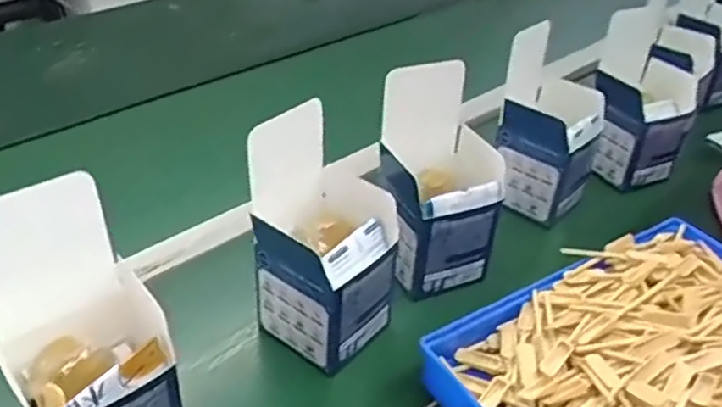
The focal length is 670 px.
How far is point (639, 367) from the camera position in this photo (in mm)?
479

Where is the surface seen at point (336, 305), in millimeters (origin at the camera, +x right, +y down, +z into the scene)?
(-17, 73, 480)

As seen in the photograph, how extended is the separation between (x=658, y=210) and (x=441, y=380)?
1.584ft

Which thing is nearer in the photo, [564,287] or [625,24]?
[564,287]

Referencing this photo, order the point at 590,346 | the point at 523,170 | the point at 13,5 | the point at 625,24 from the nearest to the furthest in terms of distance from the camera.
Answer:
1. the point at 590,346
2. the point at 523,170
3. the point at 625,24
4. the point at 13,5

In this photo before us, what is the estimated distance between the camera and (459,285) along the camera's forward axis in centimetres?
60.9

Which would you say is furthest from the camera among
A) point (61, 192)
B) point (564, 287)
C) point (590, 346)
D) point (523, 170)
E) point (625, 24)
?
point (625, 24)

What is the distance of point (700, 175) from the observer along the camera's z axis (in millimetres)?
848

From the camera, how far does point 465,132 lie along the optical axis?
61.3 centimetres

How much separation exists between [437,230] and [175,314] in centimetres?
23.6

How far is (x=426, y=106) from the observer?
0.588 meters

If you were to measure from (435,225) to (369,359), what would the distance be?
0.123 m

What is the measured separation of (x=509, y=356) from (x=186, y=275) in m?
0.281

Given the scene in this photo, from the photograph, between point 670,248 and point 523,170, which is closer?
point 670,248

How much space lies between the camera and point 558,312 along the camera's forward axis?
0.534m

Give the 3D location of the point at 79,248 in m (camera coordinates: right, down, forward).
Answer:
(-0.181, 0.029, 0.429)

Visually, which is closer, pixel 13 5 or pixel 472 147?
pixel 472 147

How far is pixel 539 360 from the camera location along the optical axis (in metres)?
0.489

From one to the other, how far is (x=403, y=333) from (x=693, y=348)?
0.227 meters

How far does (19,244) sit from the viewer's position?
40.3 centimetres

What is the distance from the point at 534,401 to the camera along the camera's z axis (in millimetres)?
465

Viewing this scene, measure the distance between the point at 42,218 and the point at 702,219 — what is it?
73.4cm

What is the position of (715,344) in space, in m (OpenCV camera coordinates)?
(0.260, 0.103, 0.489)
